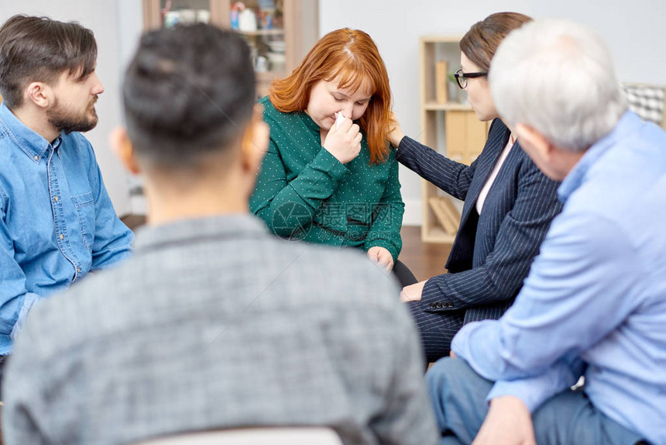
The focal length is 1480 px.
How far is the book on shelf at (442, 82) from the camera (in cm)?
596.1
